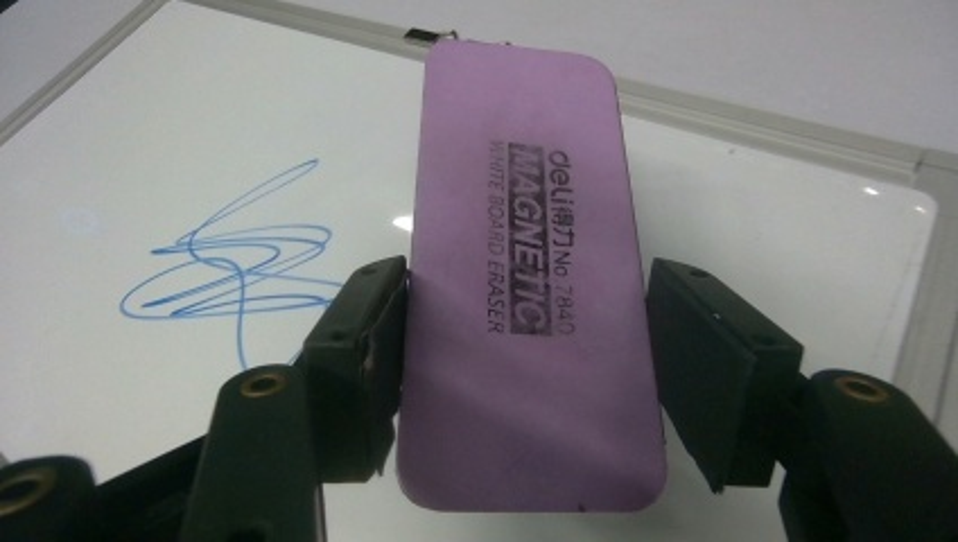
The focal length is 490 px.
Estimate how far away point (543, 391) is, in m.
0.09
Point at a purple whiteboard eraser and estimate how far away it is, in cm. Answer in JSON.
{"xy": [529, 414], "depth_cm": 8.6}
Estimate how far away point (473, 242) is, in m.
0.10
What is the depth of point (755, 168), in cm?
17.7
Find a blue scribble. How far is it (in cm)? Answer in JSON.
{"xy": [238, 265], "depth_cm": 20.4}
